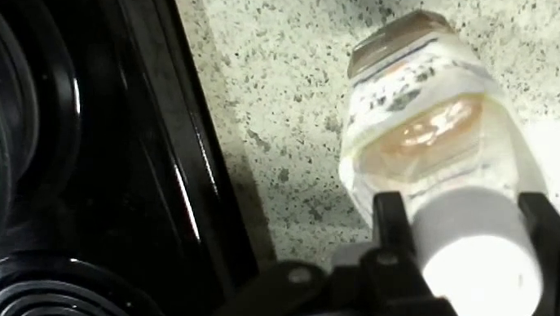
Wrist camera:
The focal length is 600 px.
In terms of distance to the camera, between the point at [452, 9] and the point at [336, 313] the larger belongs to the point at [452, 9].
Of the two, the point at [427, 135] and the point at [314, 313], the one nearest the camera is the point at [314, 313].
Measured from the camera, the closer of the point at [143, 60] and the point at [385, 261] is the point at [385, 261].
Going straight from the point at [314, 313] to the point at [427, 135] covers 3.4 in.
